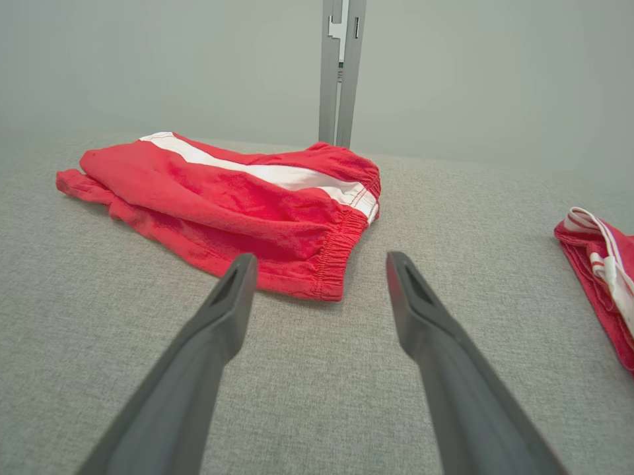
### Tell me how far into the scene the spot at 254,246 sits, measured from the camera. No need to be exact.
Approx. 9 inches.

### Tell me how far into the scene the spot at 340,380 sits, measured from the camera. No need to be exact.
Approx. 7 inches.

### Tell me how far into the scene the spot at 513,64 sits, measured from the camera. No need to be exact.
Approx. 24 inches.

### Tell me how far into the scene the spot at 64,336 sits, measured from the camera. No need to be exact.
Approx. 8 inches.

